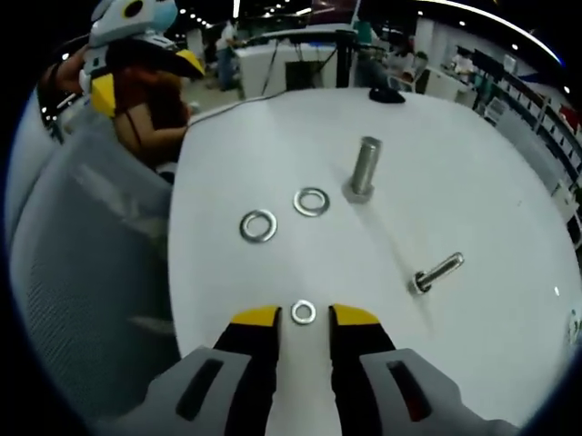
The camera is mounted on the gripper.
the spot at (443, 183) depth (from camera) (inches) = 8.3
the spot at (458, 197) ↔ the spot at (447, 211) distance (inches) = 1.8
measured depth of the spot at (393, 163) (inches) = 9.1
distance from camera to the spot at (236, 143) (inches) = 10.3
